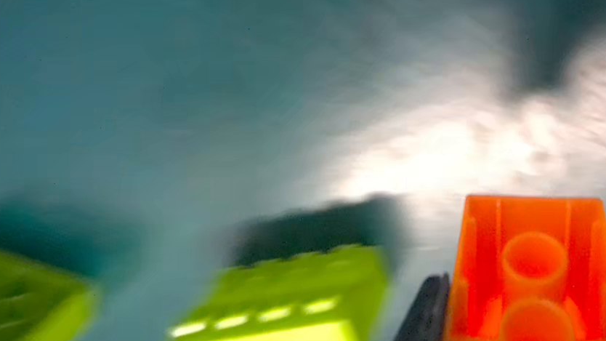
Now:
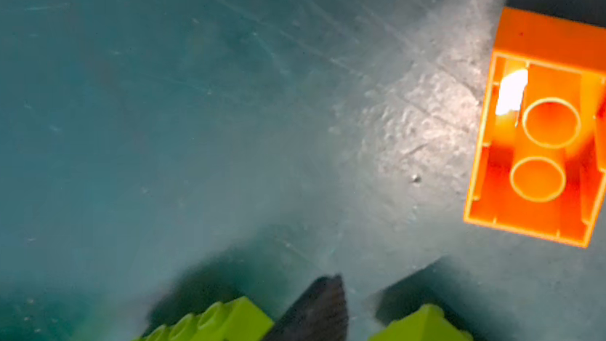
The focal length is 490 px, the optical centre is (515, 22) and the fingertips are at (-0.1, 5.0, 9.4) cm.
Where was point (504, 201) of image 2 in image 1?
out of view
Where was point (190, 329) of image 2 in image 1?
[313, 265]
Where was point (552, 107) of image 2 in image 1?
out of view
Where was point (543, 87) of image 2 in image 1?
out of view
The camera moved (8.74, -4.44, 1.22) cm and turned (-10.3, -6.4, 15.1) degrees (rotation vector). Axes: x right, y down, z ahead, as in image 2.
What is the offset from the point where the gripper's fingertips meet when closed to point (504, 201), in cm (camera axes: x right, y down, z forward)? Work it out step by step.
Match in image 1: out of view, so can't triangulate
Depth by eye ≈ 12.2 cm
Right of the camera ≈ -0.3 cm
Down from the camera ≈ 4.2 cm
From the fingertips = (right, down, depth) - fingertips = (-0.3, 4.2, 12.2) - (-0.1, 5.0, 9.4) = (-0.2, -0.8, 2.8) cm
Between the fingers? no
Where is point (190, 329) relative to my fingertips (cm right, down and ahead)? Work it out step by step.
Match in image 1: (313, 265)
Lens distortion: small
Without the rotation = (313, 265) rotated by (10.3, 6.4, -15.1) degrees = (437, 190)
Disparity in x = 437 - 190 = 247 px
Pixels from centre = 437 - 515 = -78 px
Depth = (focal length * move right - pixels from centre * move ahead) / disparity = (490 * 8.74 - (-78) * 1.22) / 247 = (4282.6 - (-95.16)) / 247 = 4377.76 / 247 = 17.7 cm
Right of the camera ≈ -11.8 cm
Down from the camera ≈ 10.4 cm
From the fingertips = (right, down, depth) - fingertips = (-11.8, 10.4, 17.7) - (-0.1, 5.0, 9.4) = (-11.7, 5.4, 8.3) cm
Between the fingers? no
